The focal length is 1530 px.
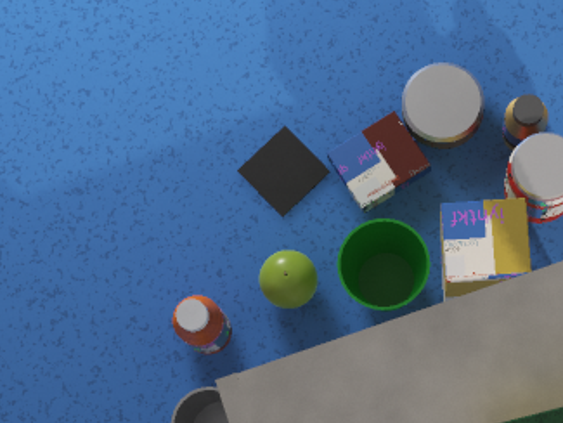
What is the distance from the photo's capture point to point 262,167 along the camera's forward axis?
1.605 metres

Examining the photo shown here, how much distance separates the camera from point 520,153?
1.478 meters

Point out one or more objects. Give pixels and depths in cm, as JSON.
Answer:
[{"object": "box", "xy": [482, 245], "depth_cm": 137.3}, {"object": "jar", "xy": [544, 175], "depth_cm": 147.1}, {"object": "bottle", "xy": [524, 120], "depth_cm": 150.0}]

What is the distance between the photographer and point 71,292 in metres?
1.600

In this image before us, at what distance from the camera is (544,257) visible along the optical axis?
1560mm

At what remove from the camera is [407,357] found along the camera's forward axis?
892 millimetres

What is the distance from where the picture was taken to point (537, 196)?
1.468 meters
